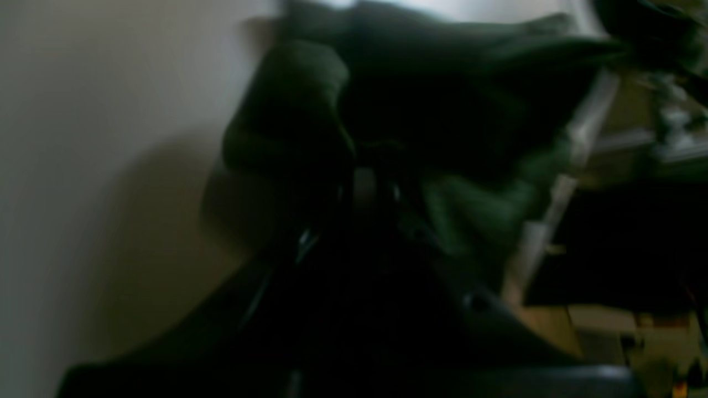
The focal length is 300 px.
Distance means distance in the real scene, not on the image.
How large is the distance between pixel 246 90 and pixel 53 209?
2.69 inches

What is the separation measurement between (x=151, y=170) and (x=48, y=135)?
25 millimetres

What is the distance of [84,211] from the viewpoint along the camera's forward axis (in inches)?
3.28

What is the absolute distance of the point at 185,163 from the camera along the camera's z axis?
4.03 inches

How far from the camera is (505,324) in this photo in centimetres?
5.8

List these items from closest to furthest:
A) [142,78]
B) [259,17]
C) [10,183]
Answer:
[10,183]
[142,78]
[259,17]

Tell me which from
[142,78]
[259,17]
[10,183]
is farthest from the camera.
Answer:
[259,17]

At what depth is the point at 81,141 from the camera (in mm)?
85

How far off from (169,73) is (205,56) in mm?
15

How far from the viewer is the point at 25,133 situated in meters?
0.077

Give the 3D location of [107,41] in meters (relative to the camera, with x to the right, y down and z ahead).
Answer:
(-0.077, -0.049, 0.090)

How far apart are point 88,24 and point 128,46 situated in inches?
0.40

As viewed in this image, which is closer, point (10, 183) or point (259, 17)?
point (10, 183)

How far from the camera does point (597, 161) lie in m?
0.807

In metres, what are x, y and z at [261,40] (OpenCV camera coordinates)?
(-0.040, -0.066, 0.121)

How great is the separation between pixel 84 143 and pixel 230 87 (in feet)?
0.165

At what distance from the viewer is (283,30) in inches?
5.12

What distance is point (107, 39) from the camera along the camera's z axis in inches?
3.54

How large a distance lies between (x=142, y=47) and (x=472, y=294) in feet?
0.399

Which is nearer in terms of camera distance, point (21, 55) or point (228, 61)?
point (21, 55)

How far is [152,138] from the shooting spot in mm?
97

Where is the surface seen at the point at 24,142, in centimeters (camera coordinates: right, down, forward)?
(-8.8, -1.6, 7.7)

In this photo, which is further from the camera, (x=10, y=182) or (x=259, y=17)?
(x=259, y=17)
